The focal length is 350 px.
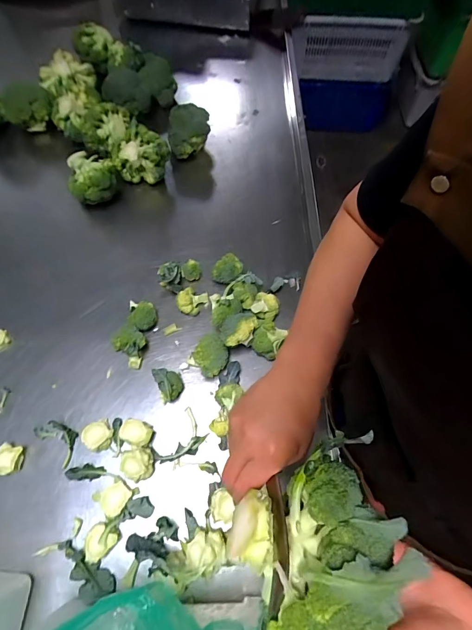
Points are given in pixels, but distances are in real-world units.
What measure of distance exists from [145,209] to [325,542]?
749 millimetres

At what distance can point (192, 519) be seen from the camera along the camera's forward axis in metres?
0.54

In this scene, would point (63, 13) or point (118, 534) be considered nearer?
point (118, 534)

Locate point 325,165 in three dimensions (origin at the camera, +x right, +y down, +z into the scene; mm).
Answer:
(499, -829, 1936)

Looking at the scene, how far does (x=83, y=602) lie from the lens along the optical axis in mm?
479

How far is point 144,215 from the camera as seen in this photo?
2.619 feet

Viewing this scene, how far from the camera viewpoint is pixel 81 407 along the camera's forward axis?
624 millimetres

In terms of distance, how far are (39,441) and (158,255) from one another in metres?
0.41

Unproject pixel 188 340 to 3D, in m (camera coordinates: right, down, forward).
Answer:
(-0.092, 0.048, 0.668)

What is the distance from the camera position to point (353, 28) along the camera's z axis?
5.591 feet

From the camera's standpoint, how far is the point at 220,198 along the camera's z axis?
0.82m

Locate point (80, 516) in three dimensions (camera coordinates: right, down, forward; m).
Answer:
(-0.246, 0.319, 0.552)

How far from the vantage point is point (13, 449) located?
569 mm

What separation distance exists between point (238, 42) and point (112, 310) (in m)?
1.02

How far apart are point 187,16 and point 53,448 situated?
1.27 meters

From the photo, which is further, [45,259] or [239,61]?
[239,61]

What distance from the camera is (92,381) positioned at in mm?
642

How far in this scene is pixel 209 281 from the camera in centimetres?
72.1

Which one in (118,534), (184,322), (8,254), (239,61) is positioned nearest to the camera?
(118,534)

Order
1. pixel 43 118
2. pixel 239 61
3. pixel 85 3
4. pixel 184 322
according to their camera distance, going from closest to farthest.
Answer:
pixel 184 322 → pixel 43 118 → pixel 239 61 → pixel 85 3

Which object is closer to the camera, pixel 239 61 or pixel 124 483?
pixel 124 483

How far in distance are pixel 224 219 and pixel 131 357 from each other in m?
0.38

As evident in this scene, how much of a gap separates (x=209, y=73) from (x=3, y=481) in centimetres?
112.3
